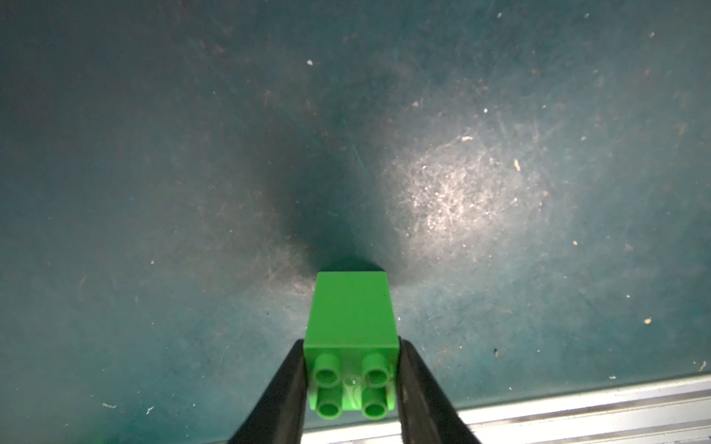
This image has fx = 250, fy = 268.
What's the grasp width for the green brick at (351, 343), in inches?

About 1.2 inches, judging by the image.

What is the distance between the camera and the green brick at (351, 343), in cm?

About 8.2 centimetres from the camera.

